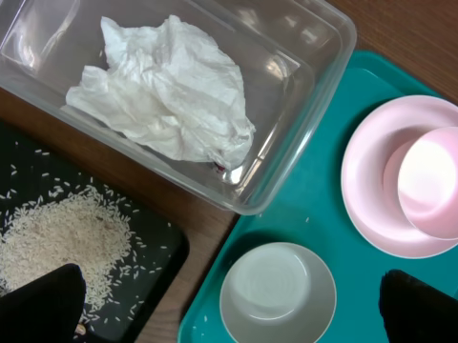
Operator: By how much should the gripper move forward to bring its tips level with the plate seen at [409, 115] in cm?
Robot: 28.0 cm
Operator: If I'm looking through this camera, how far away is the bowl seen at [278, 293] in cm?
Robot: 35.7 cm
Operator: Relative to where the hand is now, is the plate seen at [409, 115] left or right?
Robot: right
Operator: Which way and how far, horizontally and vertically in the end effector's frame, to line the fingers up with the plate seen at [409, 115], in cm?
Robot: right 20.5 cm, down 2.6 cm
